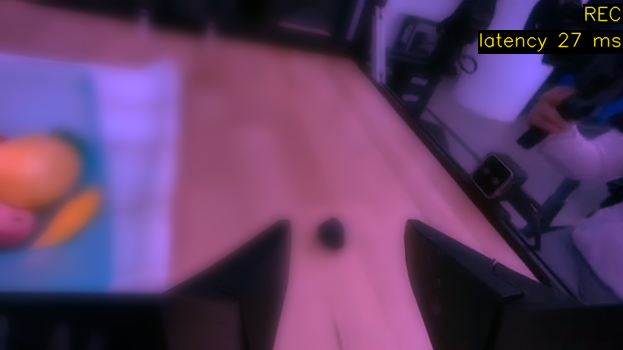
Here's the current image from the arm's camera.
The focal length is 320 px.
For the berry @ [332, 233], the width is 24 millimeters.
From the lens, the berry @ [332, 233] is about 268 millimeters away.
